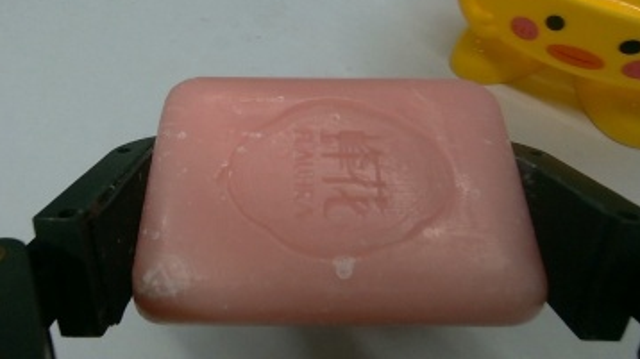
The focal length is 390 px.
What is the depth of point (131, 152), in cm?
8.6
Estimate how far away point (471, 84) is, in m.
0.09
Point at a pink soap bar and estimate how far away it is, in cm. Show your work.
Location: (336, 211)
Opposite edges: (148, 199), (525, 202)
Apparent span = sqrt((525 - 148)**2 + (202 - 199)**2) = 377 px
Real span ~ 7.2 cm
Distance = focal length * real span / apparent span = 390 * 7.2 / 377 = 7.4 cm
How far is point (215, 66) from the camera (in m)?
0.20
